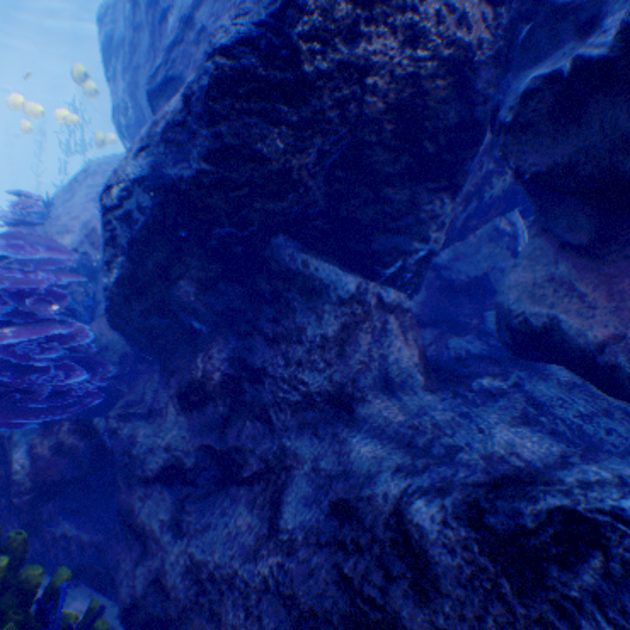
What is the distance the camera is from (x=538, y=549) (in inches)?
101

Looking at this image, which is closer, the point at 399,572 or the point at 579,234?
the point at 399,572

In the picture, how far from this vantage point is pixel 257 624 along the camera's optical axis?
3179 millimetres

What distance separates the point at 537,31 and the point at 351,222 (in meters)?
1.61

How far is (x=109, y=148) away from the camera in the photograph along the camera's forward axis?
146ft

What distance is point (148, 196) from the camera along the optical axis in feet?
13.1

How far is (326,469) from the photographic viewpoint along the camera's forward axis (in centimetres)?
366

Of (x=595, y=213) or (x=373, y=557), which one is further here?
(x=595, y=213)

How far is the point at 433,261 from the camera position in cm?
590

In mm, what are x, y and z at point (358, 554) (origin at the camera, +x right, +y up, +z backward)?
(250, -1408, -3048)

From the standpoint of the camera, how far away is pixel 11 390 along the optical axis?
4.62 metres

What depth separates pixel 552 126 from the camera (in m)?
3.32

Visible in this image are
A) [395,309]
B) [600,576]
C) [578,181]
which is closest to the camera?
[600,576]

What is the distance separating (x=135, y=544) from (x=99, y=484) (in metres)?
1.21

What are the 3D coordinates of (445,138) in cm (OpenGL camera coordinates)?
(84, 112, -387)

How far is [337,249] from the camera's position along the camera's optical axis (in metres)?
4.47

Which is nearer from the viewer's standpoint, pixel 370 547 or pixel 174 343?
pixel 370 547

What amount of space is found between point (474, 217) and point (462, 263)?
0.48 meters

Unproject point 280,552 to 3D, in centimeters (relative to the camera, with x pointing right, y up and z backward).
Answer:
(-23, -156, -338)

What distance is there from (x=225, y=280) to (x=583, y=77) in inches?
108

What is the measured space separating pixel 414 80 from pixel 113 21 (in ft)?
32.7

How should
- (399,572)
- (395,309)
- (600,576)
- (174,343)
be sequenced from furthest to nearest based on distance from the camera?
(174,343) → (395,309) → (399,572) → (600,576)

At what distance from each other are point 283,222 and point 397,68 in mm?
1221
